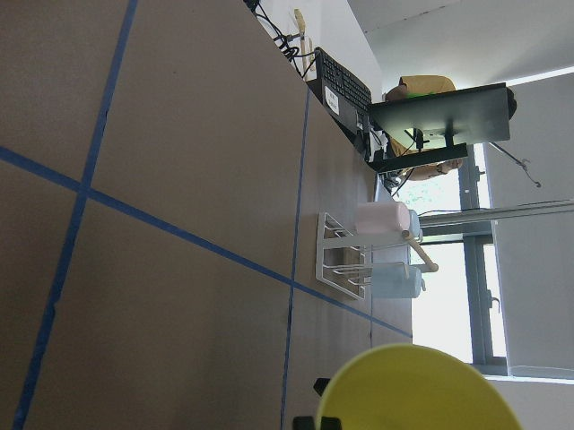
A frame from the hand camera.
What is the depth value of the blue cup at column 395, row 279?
77.0 cm

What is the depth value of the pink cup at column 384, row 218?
75.4 cm

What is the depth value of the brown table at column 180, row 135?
49.7 cm

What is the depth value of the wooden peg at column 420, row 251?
77.3 cm

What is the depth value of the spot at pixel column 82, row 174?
37.8 cm

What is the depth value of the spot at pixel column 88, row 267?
37.3 cm

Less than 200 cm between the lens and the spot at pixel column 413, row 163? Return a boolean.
true

